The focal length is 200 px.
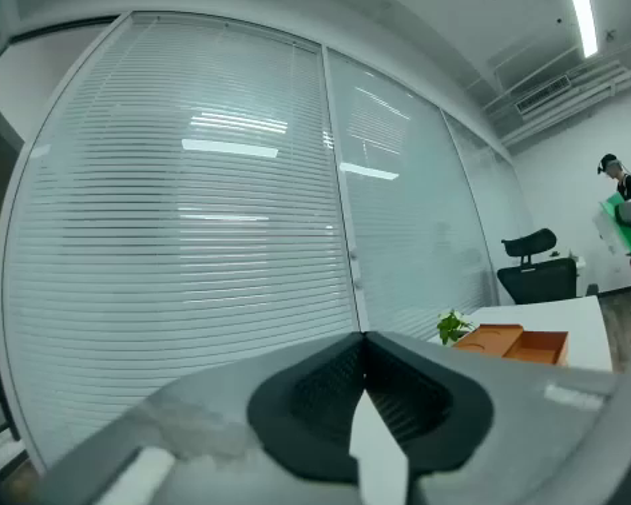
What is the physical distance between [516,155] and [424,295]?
3.04 metres

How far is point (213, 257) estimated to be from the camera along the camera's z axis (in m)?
0.52

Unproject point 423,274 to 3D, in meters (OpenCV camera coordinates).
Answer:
(0.438, 0.101, 0.758)

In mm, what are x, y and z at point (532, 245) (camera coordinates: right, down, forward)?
(1153, 3, 713)

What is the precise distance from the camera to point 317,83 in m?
0.76

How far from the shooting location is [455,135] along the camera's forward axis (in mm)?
1150

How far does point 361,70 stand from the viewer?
0.89 m

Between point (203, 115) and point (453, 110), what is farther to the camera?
point (453, 110)

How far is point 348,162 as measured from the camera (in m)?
0.73

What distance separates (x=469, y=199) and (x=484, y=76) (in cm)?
195.2

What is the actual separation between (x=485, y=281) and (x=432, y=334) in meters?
0.59

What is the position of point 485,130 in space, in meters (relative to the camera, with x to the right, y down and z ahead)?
(1.933, -1.389, 1.541)

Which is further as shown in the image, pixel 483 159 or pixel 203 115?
pixel 483 159

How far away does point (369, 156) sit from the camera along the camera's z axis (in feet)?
2.52

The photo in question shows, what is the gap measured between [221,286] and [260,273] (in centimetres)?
10.6

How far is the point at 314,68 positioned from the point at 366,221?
0.84m

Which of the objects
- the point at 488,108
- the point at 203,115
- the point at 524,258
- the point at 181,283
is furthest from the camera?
the point at 488,108

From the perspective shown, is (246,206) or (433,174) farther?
(433,174)

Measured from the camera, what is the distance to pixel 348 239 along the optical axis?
0.64m

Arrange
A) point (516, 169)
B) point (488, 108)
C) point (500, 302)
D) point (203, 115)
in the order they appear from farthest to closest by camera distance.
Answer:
1. point (516, 169)
2. point (488, 108)
3. point (500, 302)
4. point (203, 115)

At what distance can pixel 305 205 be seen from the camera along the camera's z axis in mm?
639

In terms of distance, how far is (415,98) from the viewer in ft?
3.40

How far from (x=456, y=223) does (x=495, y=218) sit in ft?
2.10
